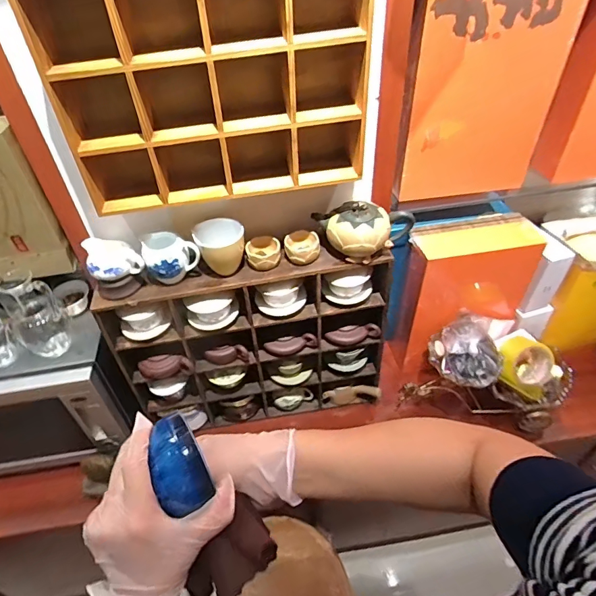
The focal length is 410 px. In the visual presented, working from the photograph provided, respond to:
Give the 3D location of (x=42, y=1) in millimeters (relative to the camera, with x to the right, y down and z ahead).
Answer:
(-312, -361, 440)

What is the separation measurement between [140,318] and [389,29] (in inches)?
23.79

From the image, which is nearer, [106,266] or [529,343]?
[106,266]

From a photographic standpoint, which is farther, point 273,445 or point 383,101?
point 383,101

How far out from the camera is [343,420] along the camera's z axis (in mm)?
1028

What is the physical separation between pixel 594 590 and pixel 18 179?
2.404 ft

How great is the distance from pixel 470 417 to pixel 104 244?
0.839 m

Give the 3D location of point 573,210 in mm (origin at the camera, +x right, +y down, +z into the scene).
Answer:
(649, -216, 1030)

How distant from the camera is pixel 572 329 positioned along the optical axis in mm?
1028

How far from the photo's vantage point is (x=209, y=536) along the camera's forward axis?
337mm

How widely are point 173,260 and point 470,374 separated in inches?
23.27

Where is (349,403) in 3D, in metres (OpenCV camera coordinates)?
(0.114, 0.238, 1.015)

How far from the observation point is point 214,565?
341 mm

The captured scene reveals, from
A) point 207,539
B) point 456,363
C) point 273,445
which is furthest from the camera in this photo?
point 456,363

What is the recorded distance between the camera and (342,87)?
57.0 cm

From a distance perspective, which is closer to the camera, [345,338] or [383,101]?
[383,101]

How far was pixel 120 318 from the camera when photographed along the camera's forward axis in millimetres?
712

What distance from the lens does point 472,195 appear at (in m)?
0.919

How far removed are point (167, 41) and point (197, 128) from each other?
11.4cm

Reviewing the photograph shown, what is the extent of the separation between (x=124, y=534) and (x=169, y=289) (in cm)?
43.4

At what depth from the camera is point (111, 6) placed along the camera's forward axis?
402 millimetres

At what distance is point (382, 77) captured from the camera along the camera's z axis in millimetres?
590

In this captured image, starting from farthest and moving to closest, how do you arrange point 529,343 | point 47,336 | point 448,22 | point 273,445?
point 529,343 → point 47,336 → point 448,22 → point 273,445
